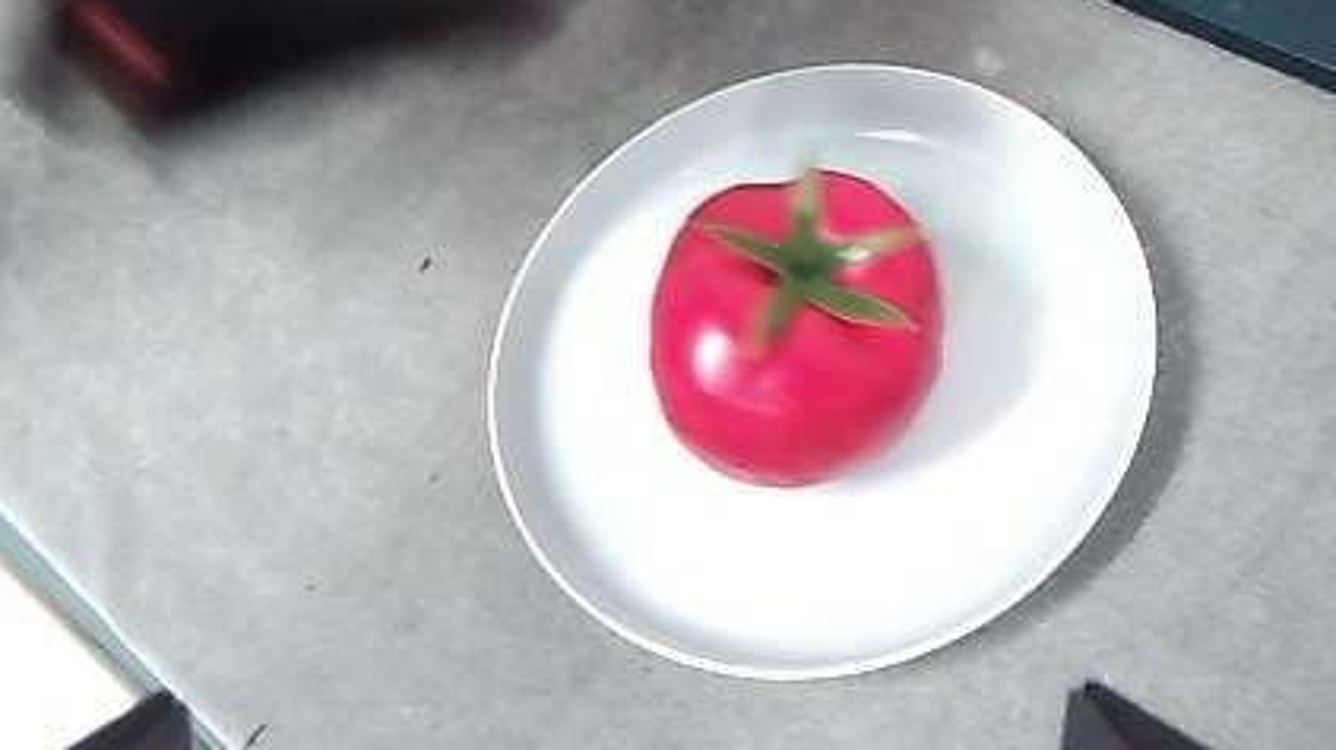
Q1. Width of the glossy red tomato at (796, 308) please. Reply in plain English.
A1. Width-wise, the glossy red tomato at (796, 308) comes in at 2.9 inches.

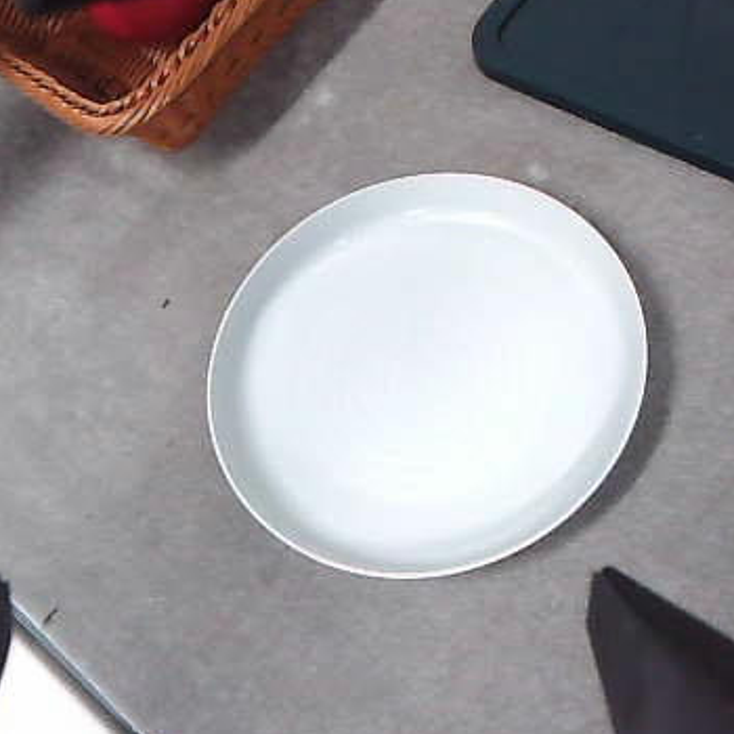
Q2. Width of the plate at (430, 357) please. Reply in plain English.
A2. Width-wise, the plate at (430, 357) comes in at 7.2 inches.

